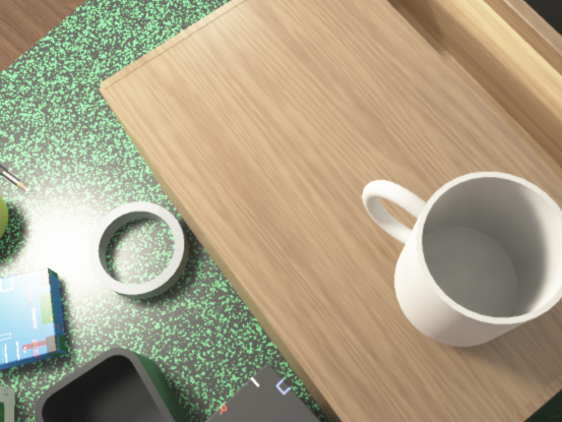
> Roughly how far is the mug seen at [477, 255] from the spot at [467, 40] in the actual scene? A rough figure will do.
About 22 cm.
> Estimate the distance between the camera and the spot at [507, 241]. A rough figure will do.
About 40 cm.
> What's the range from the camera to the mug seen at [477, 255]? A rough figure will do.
About 41 cm.
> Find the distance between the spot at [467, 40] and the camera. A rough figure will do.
About 54 cm.
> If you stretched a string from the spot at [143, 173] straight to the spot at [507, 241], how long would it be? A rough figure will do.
About 41 cm.
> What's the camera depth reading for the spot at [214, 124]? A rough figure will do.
About 45 cm.
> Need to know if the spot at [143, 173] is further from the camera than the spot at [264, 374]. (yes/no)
Yes.
